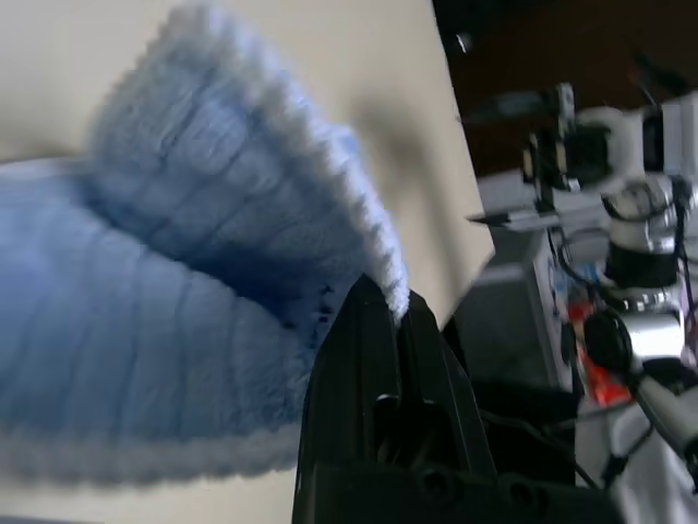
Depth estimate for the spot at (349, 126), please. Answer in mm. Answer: 358mm
